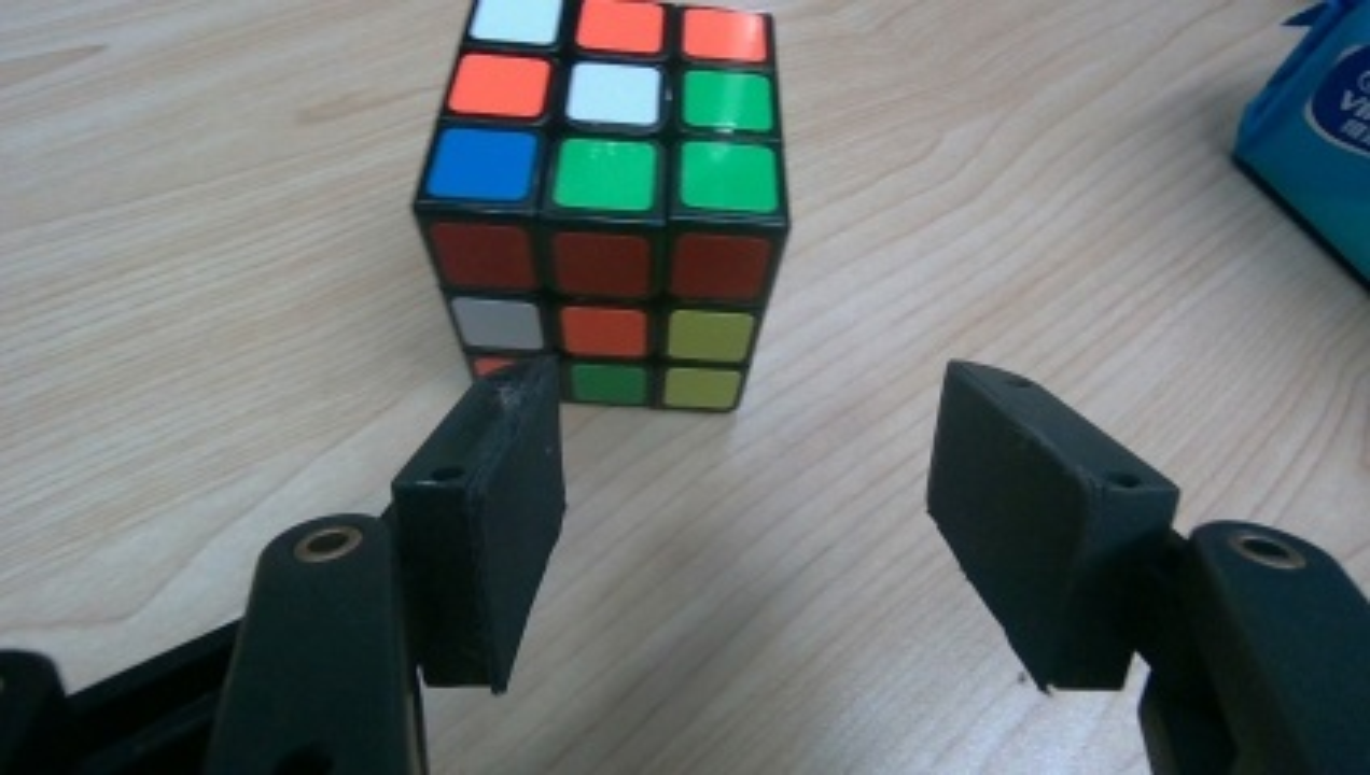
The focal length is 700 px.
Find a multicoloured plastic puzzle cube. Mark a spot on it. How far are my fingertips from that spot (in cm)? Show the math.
Where the fingertips would meet: at (744, 435), depth ≈ 11.4 cm
Multicoloured plastic puzzle cube: at (602, 208), depth ≈ 10.2 cm
Forward = object depth - fingertip depth = 10.2 - 11.4 = -1.2 cm
Right of the fingertips ≈ -2.2 cm
Down from the fingertips ≈ -3.4 cm
Total distance = sqrt(forward^2 + right^2 + down^2) = sqrt((-1.2)^2 + (-2.2)^2 + (-3.4)^2) = 4.2 cm
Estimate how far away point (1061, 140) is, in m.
0.21
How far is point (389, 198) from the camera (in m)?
0.17
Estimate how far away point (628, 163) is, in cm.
10.7
